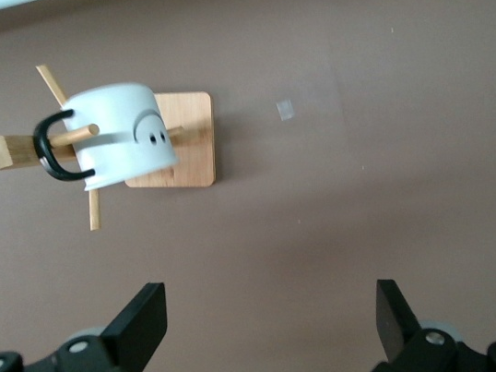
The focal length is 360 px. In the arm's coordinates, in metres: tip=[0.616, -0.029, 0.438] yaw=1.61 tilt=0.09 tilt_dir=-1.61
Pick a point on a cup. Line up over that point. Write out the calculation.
Cup: at (132, 146)
Going straight down, the gripper lands at: (313, 169)
Error right in the picture: about -0.154 m
Error up in the picture: about 0.059 m
Picture right, in the arm's axes = (cos(yaw), sin(yaw)) = (cos(1.61), sin(1.61)) = (-0.039, 0.999)
Picture up, in the arm's axes = (-sin(yaw), cos(yaw)) = (-0.999, -0.039)
Move = error right * picture right + error up * picture up = -0.154 * (-0.039, 0.999) + 0.059 * (-0.999, -0.039) = (-0.053, -0.156) m
Goal = tip + move = (0.616, -0.029) + (-0.053, -0.156) = (0.563, -0.185) m
Length of the move = sqrt((-0.053)^2 + (-0.156)^2) = 0.165 m
Lined up before moving (within 0.02 m)? 0.165 >= 0.02, so no
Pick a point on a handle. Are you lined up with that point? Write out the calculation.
Handle: at (44, 150)
Going straight down, the gripper lands at: (313, 169)
Error right in the picture: about -0.212 m
Error up in the picture: about 0.057 m
Picture right, in the arm's axes = (cos(yaw), sin(yaw)) = (cos(1.61), sin(1.61)) = (-0.039, 0.999)
Picture up, in the arm's axes = (-sin(yaw), cos(yaw)) = (-0.999, -0.039)
Move = error right * picture right + error up * picture up = -0.212 * (-0.039, 0.999) + 0.057 * (-0.999, -0.039) = (-0.049, -0.214) m
Goal = tip + move = (0.616, -0.029) + (-0.049, -0.214) = (0.567, -0.243) m
Length of the move = sqrt((-0.049)^2 + (-0.214)^2) = 0.220 m
Lined up (within 0.02 m)? 0.220 >= 0.02, so no
